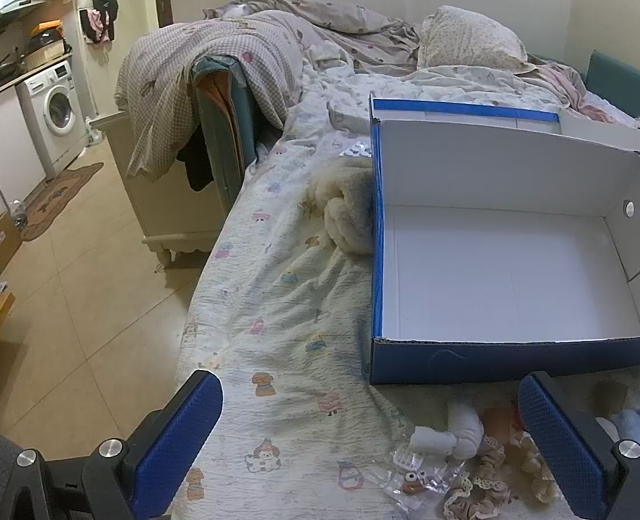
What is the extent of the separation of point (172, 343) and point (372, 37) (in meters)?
1.428

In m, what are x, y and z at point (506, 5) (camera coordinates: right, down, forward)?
(0.884, -1.324, 1.262)

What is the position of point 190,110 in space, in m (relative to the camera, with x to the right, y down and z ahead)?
(-0.249, -0.276, 0.586)

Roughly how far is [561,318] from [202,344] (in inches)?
15.05

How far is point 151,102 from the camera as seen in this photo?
65.6 centimetres

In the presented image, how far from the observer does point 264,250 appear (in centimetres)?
42.4

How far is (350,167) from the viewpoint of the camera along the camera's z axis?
16.94 inches

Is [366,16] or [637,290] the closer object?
[637,290]

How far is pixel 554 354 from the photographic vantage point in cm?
20.7

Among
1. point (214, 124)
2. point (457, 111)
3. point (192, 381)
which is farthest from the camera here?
point (214, 124)

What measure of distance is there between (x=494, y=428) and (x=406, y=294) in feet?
0.529

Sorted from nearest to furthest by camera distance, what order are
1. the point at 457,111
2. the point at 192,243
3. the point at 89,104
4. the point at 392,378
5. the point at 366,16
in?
the point at 392,378 < the point at 457,111 < the point at 192,243 < the point at 366,16 < the point at 89,104

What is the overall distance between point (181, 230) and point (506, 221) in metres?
0.928

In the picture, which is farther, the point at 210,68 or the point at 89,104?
the point at 89,104

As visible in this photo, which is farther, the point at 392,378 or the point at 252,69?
the point at 252,69

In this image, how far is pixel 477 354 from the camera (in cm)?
21.4

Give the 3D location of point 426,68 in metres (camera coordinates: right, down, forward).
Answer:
(0.338, -0.652, 1.025)

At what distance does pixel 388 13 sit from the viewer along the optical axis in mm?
1378

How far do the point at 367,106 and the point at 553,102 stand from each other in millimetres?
609

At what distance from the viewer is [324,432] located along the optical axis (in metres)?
0.267

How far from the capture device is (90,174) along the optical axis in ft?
6.523

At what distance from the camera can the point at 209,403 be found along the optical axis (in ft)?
0.334

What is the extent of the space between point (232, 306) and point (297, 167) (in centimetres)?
28.1
